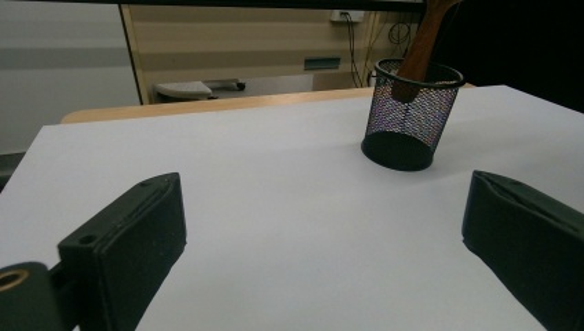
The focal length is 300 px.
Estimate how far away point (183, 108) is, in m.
0.47
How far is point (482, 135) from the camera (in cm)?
41.1
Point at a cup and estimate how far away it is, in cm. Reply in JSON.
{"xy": [407, 123], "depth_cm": 29.8}
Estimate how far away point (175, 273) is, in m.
0.20
